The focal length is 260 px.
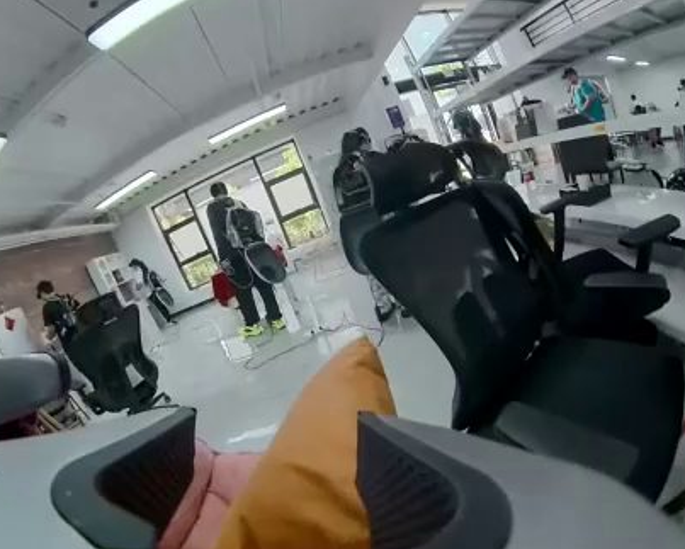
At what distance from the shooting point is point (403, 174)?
732mm

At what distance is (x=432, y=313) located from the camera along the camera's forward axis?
2.088ft

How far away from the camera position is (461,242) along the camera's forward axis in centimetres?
73.5

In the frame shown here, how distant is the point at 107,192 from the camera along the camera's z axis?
119.07 inches

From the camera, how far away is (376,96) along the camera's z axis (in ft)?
16.23

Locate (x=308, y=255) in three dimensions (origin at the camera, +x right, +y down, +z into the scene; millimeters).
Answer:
(-724, -411, 5537)

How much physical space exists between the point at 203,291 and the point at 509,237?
17.325ft

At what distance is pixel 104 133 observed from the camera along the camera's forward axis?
1.97m

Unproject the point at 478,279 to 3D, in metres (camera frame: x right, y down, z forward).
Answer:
(0.378, 0.011, 0.708)

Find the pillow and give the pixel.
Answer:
(303, 520)

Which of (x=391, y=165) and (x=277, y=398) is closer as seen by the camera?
(x=391, y=165)

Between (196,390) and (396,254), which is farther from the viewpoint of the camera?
(196,390)

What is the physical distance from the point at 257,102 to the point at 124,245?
3.81 metres

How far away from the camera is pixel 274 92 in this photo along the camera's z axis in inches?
120.02

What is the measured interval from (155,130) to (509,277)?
3972 millimetres

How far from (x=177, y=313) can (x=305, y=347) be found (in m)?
4.02

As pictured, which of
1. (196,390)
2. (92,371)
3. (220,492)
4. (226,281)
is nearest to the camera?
(220,492)

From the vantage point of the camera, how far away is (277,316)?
2789 mm
